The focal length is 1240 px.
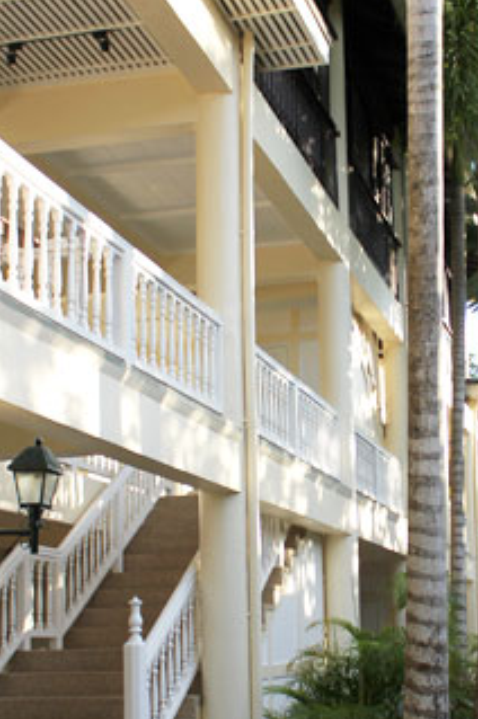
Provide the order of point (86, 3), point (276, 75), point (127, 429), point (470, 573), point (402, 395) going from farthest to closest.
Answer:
1. point (470, 573)
2. point (402, 395)
3. point (276, 75)
4. point (86, 3)
5. point (127, 429)

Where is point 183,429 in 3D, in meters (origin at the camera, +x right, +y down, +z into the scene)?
(-0.39, 0.51, 8.93)

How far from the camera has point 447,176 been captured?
1803 cm

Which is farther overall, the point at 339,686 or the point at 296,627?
the point at 296,627

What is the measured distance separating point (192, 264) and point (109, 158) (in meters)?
3.72

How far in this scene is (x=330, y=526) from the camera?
13.3 metres

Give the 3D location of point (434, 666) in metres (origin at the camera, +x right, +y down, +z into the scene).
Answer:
(1.38, 2.17, 8.58)

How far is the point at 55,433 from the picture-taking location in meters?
7.43

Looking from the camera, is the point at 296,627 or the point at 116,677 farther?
the point at 296,627

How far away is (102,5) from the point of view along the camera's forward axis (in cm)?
974

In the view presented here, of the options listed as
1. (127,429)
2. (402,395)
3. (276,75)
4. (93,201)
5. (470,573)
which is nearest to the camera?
(127,429)

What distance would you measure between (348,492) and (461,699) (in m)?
3.71

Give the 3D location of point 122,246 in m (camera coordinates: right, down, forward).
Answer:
(-0.75, -0.73, 8.14)

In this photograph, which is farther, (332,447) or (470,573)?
(470,573)

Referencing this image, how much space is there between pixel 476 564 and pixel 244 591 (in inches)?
648

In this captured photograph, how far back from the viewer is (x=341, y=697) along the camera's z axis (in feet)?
35.2

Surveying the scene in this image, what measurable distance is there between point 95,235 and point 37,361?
1.30 meters

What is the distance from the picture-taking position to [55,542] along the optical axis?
13331 mm

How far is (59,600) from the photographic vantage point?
1157 centimetres

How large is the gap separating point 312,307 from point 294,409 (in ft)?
17.1

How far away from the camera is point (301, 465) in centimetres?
1206

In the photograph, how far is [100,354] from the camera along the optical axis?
7551 millimetres

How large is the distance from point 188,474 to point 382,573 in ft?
37.1
